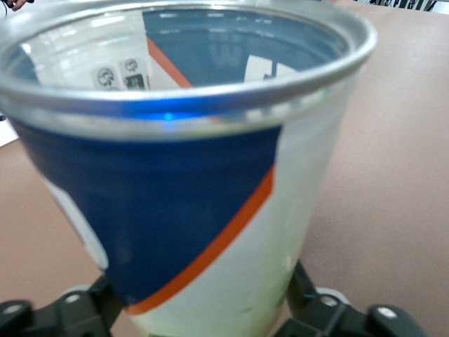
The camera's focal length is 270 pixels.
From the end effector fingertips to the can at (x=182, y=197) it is 8.5cm.
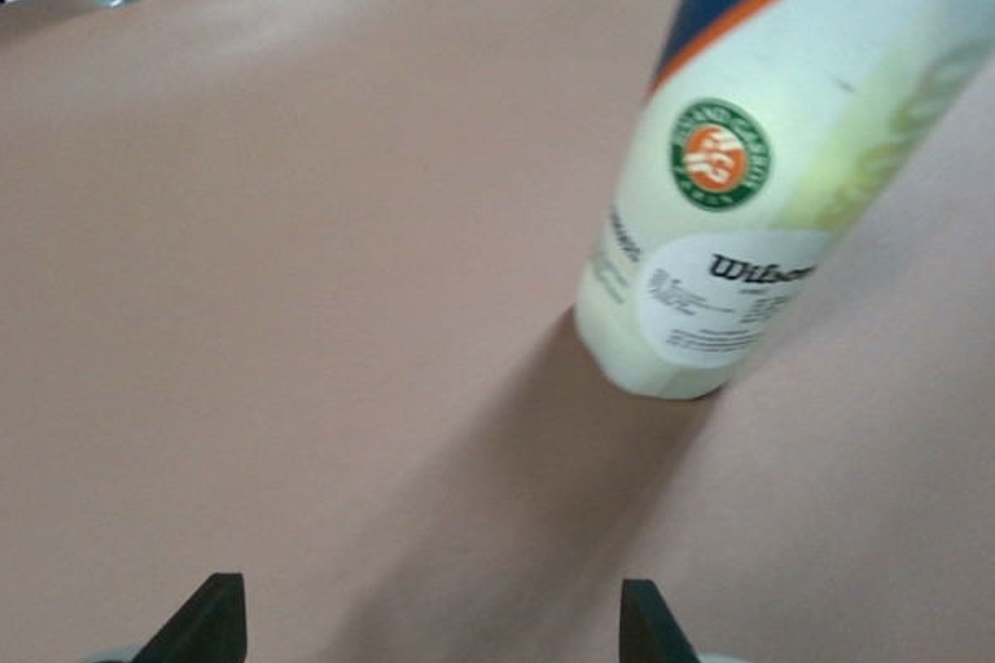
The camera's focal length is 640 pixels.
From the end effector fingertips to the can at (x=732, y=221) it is 13.3cm.
